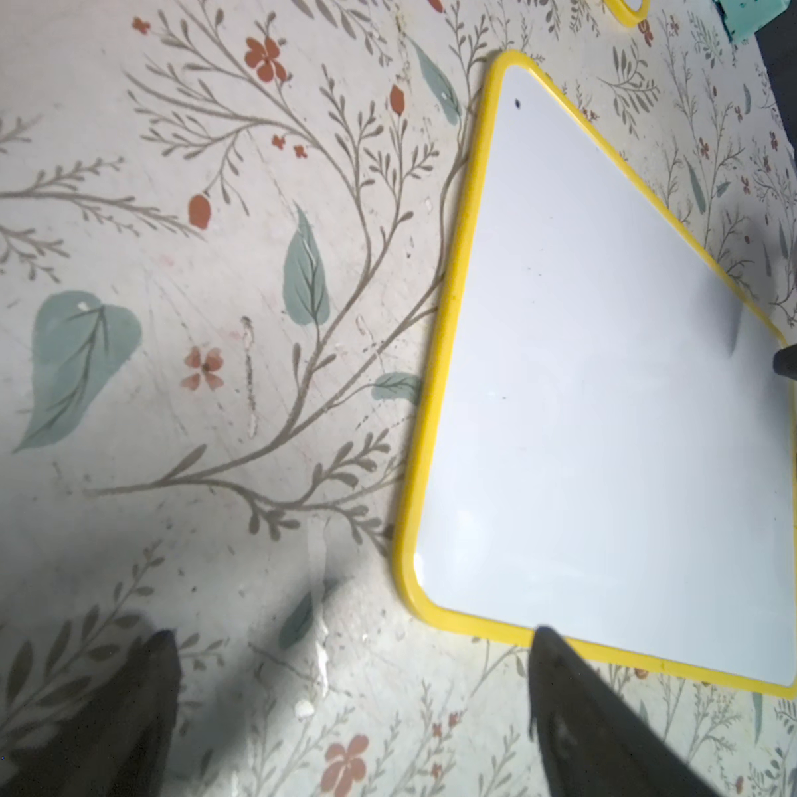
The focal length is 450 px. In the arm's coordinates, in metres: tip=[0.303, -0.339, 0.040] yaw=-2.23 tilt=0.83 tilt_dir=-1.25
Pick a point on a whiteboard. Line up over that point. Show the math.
Whiteboard: at (596, 513)
Spot straight below the gripper: (305, 624)
Gap right in the image ≈ 0.128 m
Gap up in the image ≈ 0.023 m
Image right, in the arm's axes = (cos(yaw), sin(yaw)) = (cos(-2.23), sin(-2.23)) = (-0.612, -0.790)
Image up, in the arm's axes = (-sin(yaw), cos(yaw)) = (0.790, -0.612)
Move = gap right · image right + gap up · image up = 0.128 · (-0.612, -0.790) + 0.023 · (0.790, -0.612) = (-0.060, -0.115) m
New position = tip + move = (0.303, -0.339) + (-0.060, -0.115) = (0.243, -0.454) m
Length of the move = √((-0.060)² + (-0.115)²) = 0.130 m
Lined up before moving (within 0.02 m)? 0.130 ≥ 0.02, so no
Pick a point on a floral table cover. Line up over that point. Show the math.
Floral table cover: at (82, 230)
Spot straight below the gripper: (305, 624)
Gap right in the image ≈ -0.057 m
Gap up in the image ≈ 0.085 m
Image right, in the arm's axes = (cos(yaw), sin(yaw)) = (cos(-2.23), sin(-2.23)) = (-0.612, -0.790)
Image up, in the arm's axes = (-sin(yaw), cos(yaw)) = (0.790, -0.612)
Move = gap right · image right + gap up · image up = -0.057 · (-0.612, -0.790) + 0.085 · (0.790, -0.612) = (0.102, -0.007) m
New position = tip + move = (0.303, -0.339) + (0.102, -0.007) = (0.405, -0.346) m
Length of the move = √(0.102² + (-0.007)²) = 0.102 m
Lined up before moving (within 0.02 m)? 0.102 ≥ 0.02, so no
